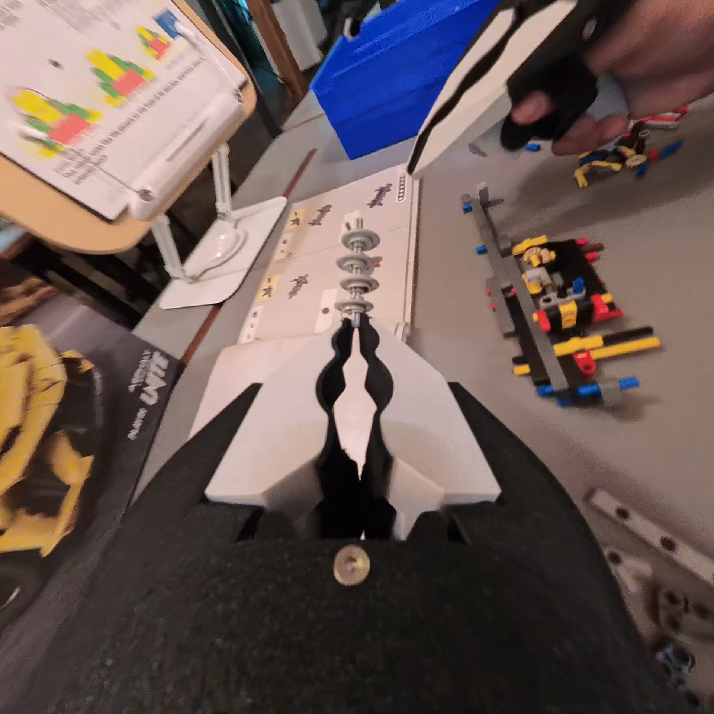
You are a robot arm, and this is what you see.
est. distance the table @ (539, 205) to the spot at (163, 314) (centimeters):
48.8
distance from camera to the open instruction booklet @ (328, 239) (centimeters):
36.4
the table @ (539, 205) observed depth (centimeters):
26.1
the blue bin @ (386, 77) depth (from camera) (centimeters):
36.6
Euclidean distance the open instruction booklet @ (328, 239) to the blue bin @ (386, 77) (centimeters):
21.1
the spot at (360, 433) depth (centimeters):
20.0
